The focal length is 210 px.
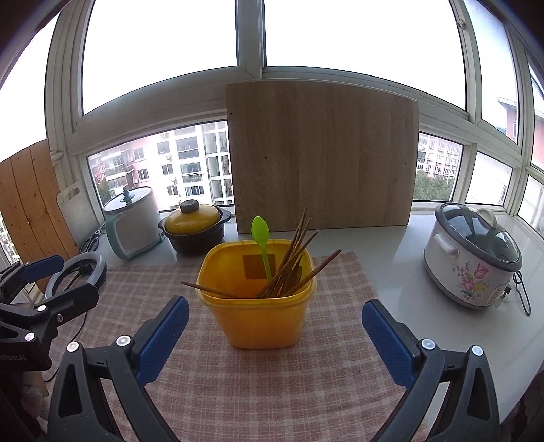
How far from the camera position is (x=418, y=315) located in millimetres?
318

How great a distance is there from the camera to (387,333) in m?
0.078

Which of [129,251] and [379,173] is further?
[379,173]

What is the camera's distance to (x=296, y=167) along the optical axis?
1.686ft

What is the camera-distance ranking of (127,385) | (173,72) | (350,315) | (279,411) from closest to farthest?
(127,385) < (279,411) < (350,315) < (173,72)

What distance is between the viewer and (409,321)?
313mm

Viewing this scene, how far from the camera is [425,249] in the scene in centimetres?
43.0

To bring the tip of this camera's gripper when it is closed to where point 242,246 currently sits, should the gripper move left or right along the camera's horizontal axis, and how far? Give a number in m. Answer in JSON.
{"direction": "left", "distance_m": 0.048}

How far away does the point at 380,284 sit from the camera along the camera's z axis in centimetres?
40.2

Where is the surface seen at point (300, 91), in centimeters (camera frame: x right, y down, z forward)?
(6.6, -35.8, 42.2)

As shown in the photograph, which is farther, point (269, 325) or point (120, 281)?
point (120, 281)

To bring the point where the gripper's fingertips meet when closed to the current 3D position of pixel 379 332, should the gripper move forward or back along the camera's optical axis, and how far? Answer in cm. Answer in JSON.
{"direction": "back", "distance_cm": 4.4}

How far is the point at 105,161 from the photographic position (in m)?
0.552

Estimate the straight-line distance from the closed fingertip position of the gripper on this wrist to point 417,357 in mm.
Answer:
92

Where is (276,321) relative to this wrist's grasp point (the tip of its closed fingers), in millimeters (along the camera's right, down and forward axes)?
(3, 65, 108)

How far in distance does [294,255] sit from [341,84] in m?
0.459

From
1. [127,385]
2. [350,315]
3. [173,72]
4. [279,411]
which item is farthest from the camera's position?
[173,72]

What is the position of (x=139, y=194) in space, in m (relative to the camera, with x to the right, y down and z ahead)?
(-0.383, -0.119, 0.500)

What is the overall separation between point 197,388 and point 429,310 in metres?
0.449

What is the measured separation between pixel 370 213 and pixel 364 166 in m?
0.145

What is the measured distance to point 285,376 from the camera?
25.9cm

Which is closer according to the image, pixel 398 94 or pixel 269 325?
pixel 269 325

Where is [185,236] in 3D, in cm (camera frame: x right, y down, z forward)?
(-20.2, 0.1, 45.0)

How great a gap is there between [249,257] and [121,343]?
0.260 m

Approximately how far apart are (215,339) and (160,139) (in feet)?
1.981

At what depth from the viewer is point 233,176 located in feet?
1.698

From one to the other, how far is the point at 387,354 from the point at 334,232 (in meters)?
0.527
